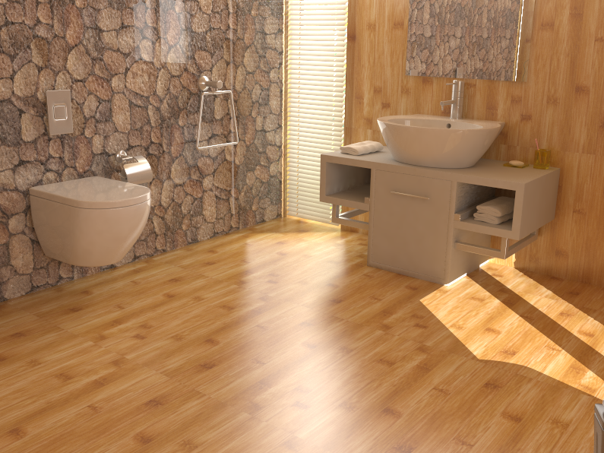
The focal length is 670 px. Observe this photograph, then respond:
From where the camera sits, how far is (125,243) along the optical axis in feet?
9.81

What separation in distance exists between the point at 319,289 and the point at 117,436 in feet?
4.66

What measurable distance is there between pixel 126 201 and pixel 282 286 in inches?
35.0

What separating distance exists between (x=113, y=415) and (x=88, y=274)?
135cm

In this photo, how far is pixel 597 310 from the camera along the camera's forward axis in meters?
3.08

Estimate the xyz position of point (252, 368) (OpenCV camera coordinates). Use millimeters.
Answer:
(-183, 525, 2500)

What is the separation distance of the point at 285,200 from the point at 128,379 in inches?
91.0

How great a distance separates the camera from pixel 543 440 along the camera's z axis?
6.81 ft

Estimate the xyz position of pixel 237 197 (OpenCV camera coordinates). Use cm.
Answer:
(-40, -18, 416)

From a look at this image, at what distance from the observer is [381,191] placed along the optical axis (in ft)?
11.4

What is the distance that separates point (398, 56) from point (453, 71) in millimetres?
355

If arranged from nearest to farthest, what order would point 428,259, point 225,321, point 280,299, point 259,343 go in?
point 259,343, point 225,321, point 280,299, point 428,259

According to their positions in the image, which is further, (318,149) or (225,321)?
(318,149)

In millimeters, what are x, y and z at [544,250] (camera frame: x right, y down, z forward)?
(1271, 126, 3526)

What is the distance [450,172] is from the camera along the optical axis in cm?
324

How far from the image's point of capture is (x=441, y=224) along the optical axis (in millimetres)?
3311

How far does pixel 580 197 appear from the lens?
3.35 m

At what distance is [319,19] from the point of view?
13.4 ft

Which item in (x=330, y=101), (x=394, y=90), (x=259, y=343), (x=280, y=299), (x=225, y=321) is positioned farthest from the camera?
(x=330, y=101)

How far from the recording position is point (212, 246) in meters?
3.93

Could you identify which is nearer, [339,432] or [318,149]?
[339,432]

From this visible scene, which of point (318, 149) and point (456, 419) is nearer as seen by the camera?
point (456, 419)

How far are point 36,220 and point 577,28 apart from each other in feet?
8.78
